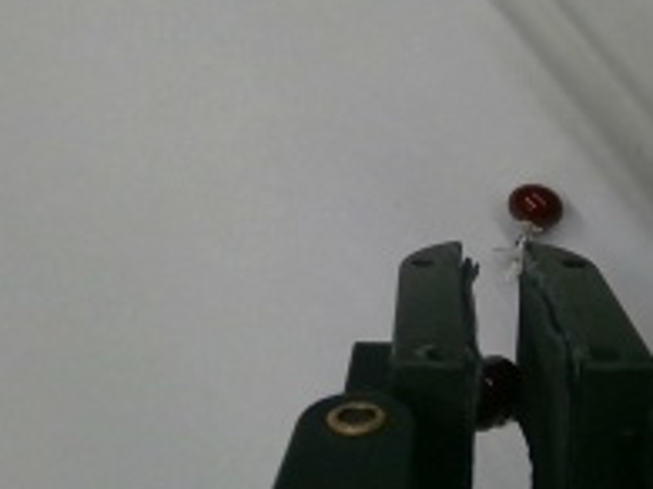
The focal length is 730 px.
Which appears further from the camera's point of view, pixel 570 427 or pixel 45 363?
pixel 45 363

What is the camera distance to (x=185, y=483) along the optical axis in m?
0.15

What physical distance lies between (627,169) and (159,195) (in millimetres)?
105

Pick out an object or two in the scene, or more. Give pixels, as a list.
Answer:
- small dark red bead (497, 383)

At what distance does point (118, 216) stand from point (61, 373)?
0.04m

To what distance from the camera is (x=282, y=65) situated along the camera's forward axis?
176mm

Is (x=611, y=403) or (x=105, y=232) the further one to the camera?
(x=105, y=232)

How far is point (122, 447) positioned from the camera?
15.9 cm

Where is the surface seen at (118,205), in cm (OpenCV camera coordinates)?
(-4.7, -0.9, 17.7)

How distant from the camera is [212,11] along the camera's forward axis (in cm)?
18.6

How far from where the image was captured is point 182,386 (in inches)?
6.29

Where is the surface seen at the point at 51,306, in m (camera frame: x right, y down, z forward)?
(-0.061, 0.014, 0.174)

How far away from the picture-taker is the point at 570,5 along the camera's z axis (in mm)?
161

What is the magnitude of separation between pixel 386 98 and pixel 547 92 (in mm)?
36

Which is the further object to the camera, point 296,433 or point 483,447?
point 483,447

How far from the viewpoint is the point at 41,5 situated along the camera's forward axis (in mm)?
201

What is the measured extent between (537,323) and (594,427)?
1.9cm

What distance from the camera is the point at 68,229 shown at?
7.03 inches
